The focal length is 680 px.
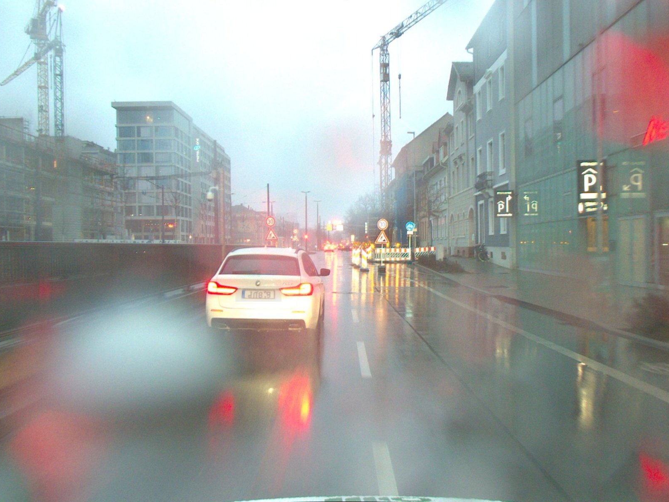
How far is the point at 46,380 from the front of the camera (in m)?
6.98

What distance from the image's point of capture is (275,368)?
9.47 m

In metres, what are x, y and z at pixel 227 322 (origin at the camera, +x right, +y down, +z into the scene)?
(-1.51, 0.97, 9.57)

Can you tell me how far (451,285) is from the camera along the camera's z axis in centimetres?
4851

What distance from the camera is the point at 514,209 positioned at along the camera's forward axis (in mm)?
38771

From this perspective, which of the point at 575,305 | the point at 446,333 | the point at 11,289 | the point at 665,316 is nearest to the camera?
the point at 11,289

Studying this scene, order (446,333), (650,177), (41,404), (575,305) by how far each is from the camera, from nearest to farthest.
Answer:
1. (41,404)
2. (575,305)
3. (650,177)
4. (446,333)

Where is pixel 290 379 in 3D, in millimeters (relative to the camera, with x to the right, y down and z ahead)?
(-618, 1712, 9494)

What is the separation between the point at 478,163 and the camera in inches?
1910

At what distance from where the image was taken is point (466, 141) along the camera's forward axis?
5379 cm

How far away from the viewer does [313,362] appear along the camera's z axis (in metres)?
9.48

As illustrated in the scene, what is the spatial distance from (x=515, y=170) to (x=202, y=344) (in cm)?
3243

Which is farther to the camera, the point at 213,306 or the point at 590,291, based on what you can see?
the point at 590,291

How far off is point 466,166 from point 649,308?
42904 millimetres

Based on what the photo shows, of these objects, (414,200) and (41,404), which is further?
(414,200)

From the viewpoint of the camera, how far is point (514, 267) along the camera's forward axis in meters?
38.4

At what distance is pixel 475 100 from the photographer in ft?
162

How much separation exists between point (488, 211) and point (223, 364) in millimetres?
38389

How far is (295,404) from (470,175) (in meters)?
45.7

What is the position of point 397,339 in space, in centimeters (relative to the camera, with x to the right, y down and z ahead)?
(457, 607, 4888)

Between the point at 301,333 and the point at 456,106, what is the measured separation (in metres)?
51.1

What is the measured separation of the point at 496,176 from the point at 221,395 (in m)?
36.2

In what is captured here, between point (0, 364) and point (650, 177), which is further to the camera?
point (650, 177)
